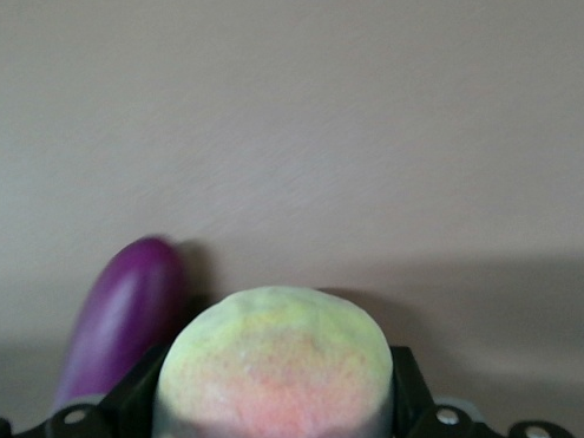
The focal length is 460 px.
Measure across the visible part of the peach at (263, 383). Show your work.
Real size ≈ 6.4 cm
Opposite edges: (158, 383), (391, 383)
Size in pixels = 391 - 158 = 233 px
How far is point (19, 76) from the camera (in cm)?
21.4
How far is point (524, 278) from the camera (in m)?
0.161
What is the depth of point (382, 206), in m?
0.174
